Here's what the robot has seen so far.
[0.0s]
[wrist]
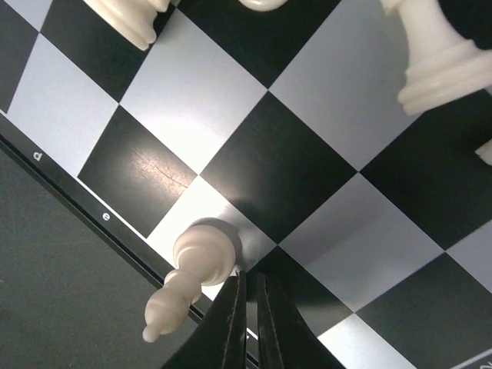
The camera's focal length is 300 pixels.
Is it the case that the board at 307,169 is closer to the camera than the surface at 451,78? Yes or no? No
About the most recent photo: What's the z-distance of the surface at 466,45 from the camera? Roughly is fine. 5 centimeters
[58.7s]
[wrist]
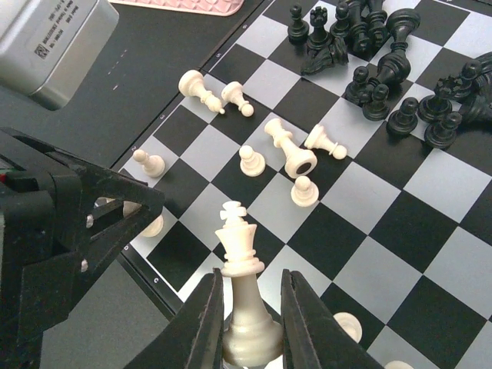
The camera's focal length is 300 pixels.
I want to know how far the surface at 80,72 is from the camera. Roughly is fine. 10 centimeters
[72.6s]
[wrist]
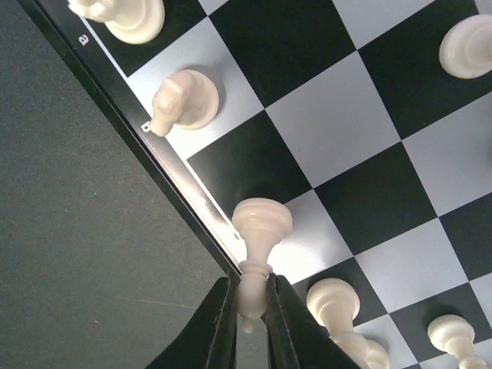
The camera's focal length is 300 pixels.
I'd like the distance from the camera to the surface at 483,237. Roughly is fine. 10 centimeters
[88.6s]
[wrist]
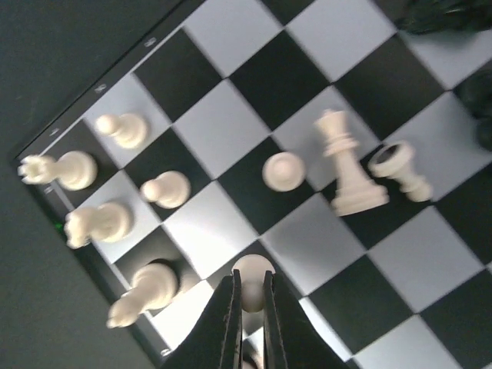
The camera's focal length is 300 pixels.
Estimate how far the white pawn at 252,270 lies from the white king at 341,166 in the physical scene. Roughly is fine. 5 centimeters
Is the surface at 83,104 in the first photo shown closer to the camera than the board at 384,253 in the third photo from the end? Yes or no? Yes
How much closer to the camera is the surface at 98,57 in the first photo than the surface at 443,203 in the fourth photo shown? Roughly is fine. 3 centimeters
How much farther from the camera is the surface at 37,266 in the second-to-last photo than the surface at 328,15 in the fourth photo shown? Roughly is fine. 2 centimeters
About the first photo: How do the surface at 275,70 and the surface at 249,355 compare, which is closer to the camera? The surface at 275,70
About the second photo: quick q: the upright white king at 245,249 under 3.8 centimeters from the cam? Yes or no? No
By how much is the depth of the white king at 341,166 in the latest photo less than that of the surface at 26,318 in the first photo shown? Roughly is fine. 4 centimeters
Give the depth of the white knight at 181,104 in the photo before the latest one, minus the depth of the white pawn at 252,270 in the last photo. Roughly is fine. -3 centimeters
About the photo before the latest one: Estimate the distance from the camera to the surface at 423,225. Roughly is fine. 10 centimeters
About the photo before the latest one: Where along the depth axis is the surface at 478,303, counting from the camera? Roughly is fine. 11 centimeters
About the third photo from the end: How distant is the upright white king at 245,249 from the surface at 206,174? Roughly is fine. 11 centimeters
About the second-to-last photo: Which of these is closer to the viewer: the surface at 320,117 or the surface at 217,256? The surface at 320,117
